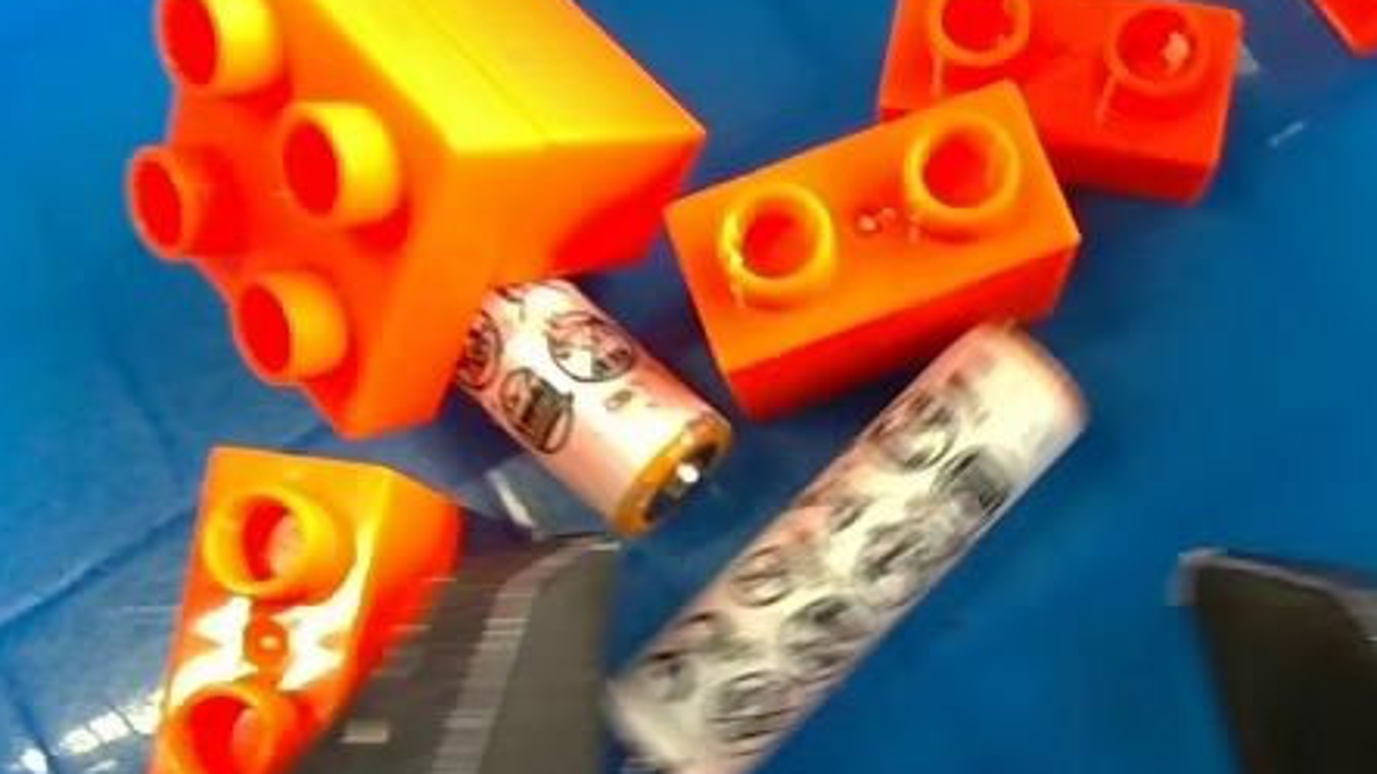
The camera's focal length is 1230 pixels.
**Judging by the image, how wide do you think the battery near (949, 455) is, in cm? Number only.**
1.4

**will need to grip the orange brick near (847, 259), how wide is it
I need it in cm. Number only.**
2.1

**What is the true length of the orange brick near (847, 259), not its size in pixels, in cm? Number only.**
3.2

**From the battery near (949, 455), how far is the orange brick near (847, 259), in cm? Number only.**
1.9

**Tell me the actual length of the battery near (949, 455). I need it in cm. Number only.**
5.1

